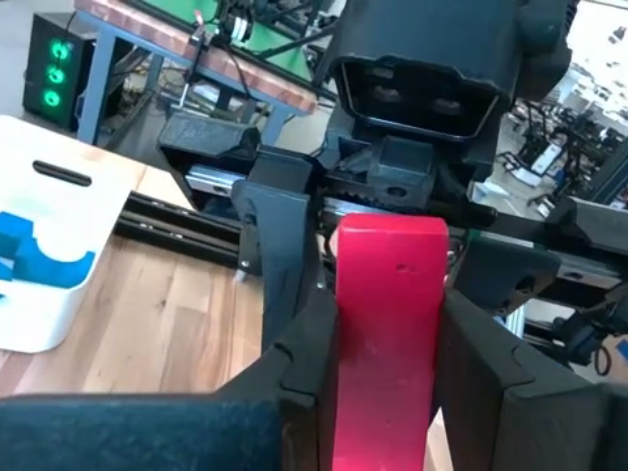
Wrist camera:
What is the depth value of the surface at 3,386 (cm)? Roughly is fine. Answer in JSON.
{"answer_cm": 34}
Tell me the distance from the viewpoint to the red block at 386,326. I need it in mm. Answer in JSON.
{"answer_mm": 96}
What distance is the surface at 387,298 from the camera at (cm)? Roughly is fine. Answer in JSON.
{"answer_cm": 9}
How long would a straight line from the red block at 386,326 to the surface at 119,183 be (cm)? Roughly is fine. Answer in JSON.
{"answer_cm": 46}
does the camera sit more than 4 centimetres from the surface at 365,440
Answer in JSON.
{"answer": true}
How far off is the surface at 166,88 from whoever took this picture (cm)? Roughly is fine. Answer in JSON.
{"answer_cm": 239}
